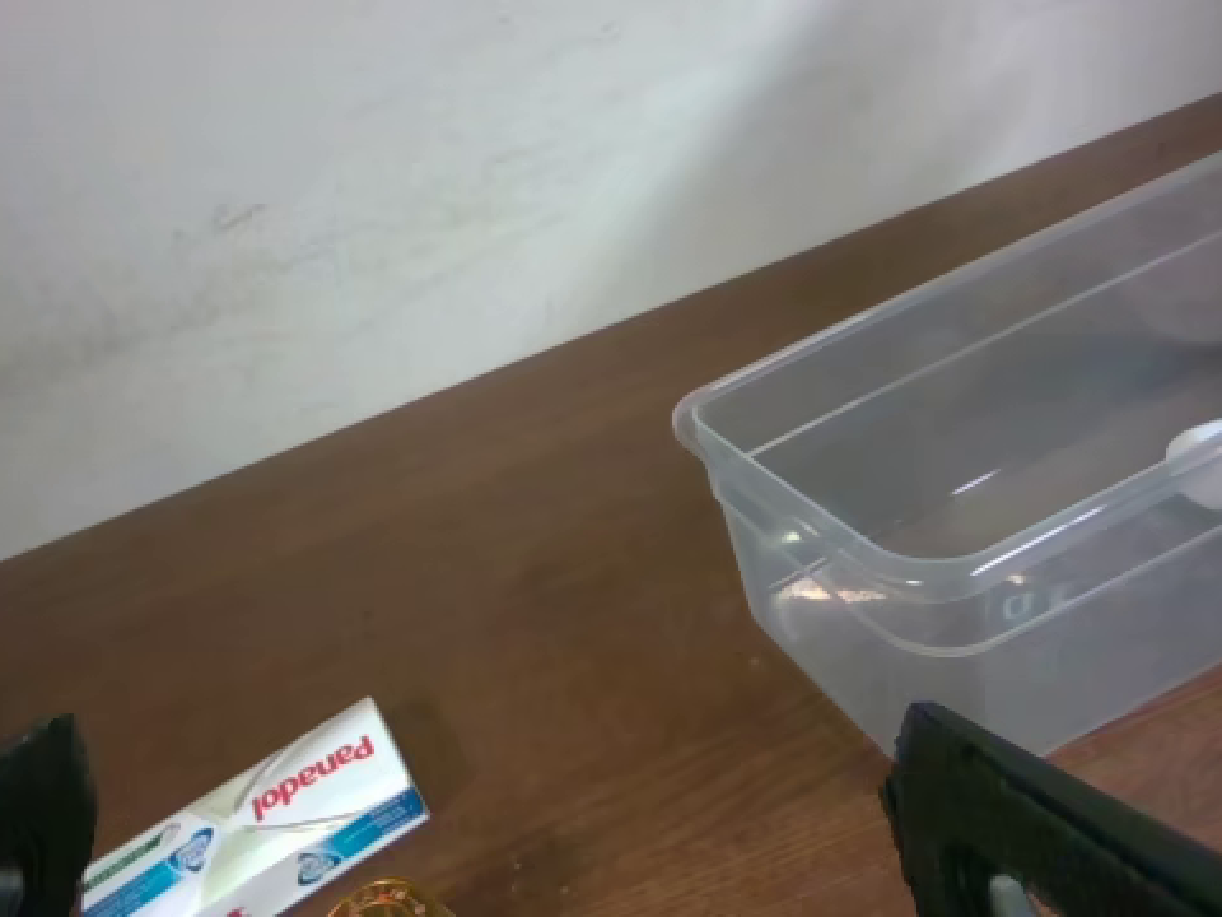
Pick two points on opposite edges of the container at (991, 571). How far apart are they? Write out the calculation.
Real size ≈ 16.1 cm
Edge pixels: (982, 258), (1174, 683)
Size in the image = √((1174 - 982)² + (683 - 258)²) = 466 px
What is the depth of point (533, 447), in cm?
51.7
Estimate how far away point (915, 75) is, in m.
0.60
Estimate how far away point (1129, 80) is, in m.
0.64
